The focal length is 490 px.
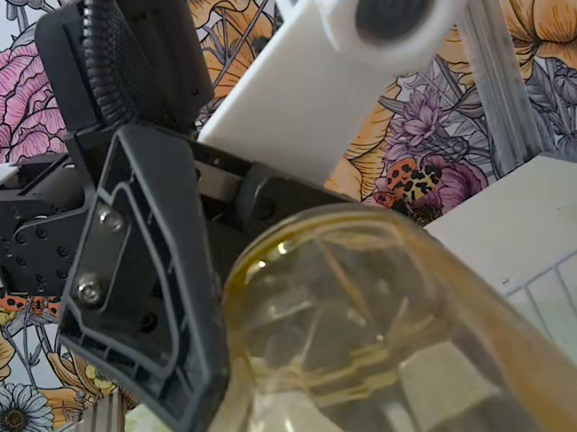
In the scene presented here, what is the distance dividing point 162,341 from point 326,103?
91mm

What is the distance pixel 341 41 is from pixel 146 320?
94mm

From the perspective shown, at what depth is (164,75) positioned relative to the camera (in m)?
0.21

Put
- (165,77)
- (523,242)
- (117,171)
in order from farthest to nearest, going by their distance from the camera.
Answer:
(523,242), (165,77), (117,171)

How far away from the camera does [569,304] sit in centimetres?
52.6

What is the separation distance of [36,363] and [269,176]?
2.282 feet

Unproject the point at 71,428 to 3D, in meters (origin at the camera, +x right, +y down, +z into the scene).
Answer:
(-0.344, 0.317, 0.707)

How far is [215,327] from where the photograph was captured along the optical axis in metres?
0.09

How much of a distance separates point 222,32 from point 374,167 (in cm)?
29.9

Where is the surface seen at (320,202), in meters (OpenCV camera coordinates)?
(0.009, -0.003, 0.167)

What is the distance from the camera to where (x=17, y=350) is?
26.61 inches

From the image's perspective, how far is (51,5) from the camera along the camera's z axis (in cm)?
58.8

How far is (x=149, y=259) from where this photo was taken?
0.13 metres

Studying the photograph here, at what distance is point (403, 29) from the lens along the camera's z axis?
0.15m

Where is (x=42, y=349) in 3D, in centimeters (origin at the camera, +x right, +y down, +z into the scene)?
(-38.1, 19.4, 68.8)

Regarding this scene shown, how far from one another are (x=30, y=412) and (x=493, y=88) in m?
0.85

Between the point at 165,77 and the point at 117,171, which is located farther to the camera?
the point at 165,77

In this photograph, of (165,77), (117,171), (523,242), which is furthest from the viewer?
(523,242)

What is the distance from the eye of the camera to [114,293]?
0.13m

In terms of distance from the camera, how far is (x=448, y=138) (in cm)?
81.5

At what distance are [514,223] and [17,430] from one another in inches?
30.63
